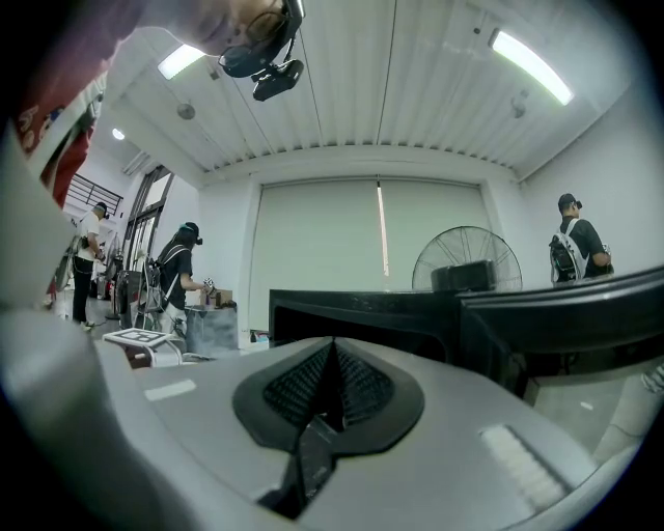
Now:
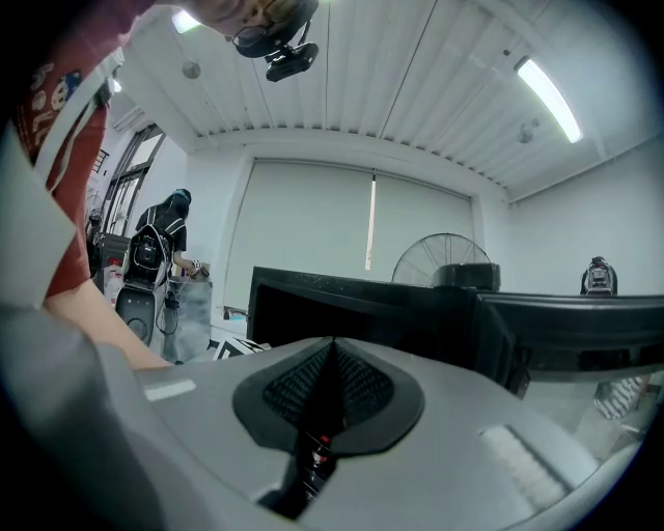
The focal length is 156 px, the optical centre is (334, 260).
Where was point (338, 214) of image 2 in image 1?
[349, 225]
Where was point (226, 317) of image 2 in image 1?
[253, 340]
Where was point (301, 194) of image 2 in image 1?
[310, 212]
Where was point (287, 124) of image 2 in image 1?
[287, 148]
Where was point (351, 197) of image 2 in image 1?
[358, 207]
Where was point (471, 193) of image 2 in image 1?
[478, 180]
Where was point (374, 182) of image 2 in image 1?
[379, 188]
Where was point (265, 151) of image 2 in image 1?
[270, 177]
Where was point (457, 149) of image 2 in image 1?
[454, 139]
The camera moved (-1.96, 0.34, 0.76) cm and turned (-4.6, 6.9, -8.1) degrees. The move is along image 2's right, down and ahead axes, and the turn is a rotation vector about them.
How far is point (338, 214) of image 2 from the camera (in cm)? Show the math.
Same point in image 1: (349, 225)
Lens distortion: small
With the camera's turn undone = (349, 225) rotated by (4.6, -6.9, 8.1) degrees = (336, 213)
Disparity in x = 336 - 338 = -2 px, too small to triangulate
Depth ≈ 184.0 cm
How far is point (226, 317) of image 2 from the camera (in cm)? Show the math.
Same point in image 1: (253, 340)
Lens distortion: too large to triangulate
Depth ≈ 151.3 cm
